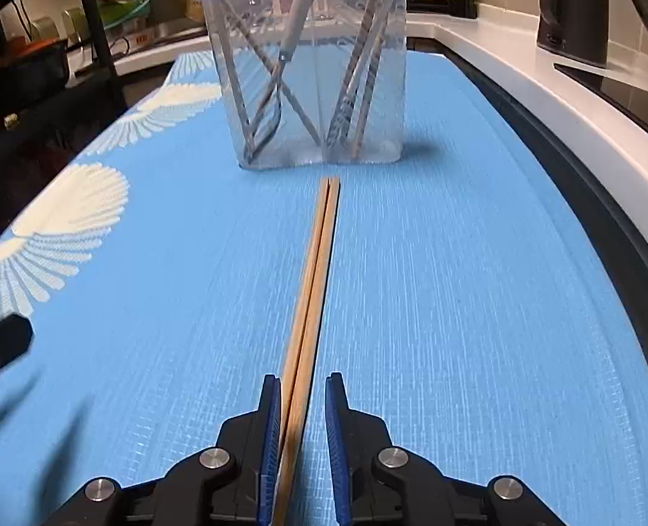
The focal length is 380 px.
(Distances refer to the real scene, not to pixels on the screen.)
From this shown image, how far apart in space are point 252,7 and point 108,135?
31.6cm

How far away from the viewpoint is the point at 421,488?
6.4 cm

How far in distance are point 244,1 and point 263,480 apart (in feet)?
0.91

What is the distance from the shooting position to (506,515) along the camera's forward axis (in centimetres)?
5.5

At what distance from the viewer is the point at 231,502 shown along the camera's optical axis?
0.204 feet

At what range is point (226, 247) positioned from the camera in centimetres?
23.3

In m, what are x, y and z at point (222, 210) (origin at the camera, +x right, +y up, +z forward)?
(-0.073, 0.039, 0.266)

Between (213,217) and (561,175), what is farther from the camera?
(561,175)

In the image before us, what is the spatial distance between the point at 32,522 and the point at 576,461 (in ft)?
0.80

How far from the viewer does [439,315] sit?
0.18 meters

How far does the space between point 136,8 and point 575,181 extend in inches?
54.75

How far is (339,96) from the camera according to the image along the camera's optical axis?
0.27 metres

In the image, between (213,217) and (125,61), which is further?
(125,61)

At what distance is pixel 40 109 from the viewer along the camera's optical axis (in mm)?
571

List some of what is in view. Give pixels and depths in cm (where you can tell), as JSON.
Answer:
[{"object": "clear utensil holder", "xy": [311, 73]}, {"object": "chopsticks", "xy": [311, 316], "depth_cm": 18.4}, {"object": "blue tablecloth", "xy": [485, 323], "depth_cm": 17.4}]

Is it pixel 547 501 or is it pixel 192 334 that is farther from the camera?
pixel 192 334

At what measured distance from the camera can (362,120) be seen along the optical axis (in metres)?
0.28

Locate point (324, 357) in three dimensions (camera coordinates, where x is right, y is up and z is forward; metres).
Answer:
(0.001, -0.043, 0.169)
